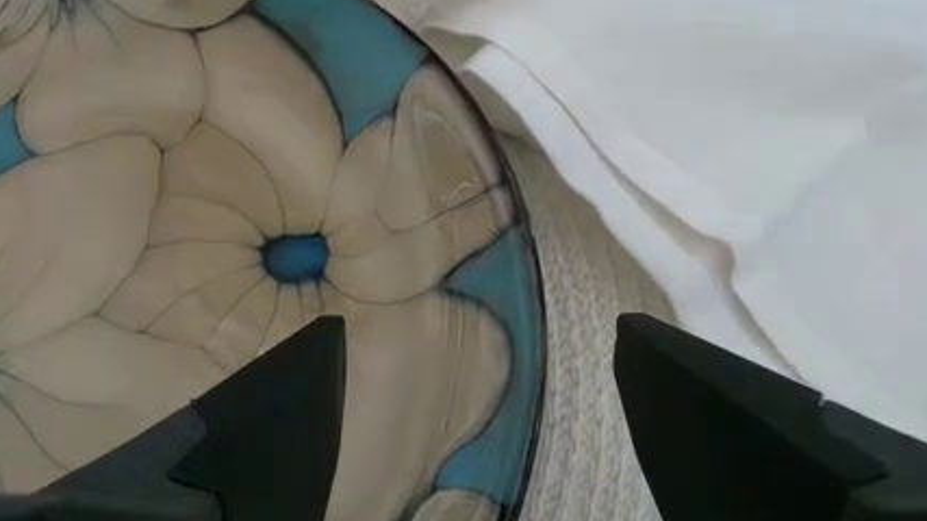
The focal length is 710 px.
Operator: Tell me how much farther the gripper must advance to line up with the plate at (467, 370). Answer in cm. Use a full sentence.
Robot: In the pointing direction, the distance still to close between the jaws and the plate at (467, 370) is 2.5 centimeters.
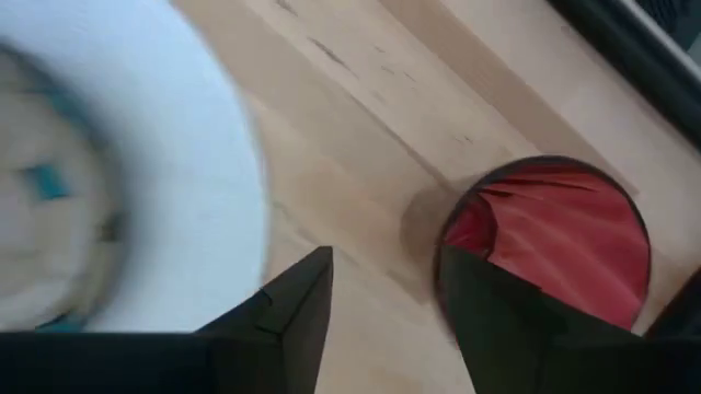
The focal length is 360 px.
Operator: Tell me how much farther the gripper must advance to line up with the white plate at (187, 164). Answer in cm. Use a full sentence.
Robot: In the pointing direction, the distance still to close between the jaws and the white plate at (187, 164) is 12.4 centimeters.
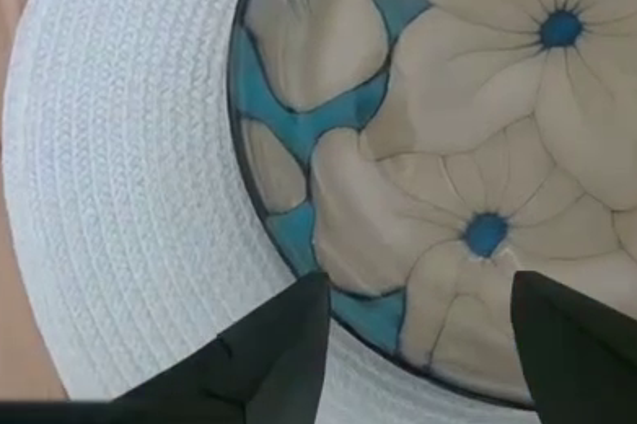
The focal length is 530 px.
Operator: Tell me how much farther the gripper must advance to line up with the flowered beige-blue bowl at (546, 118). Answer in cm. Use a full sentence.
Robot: In the pointing direction, the distance still to close between the jaws and the flowered beige-blue bowl at (546, 118) is 9.4 centimeters.
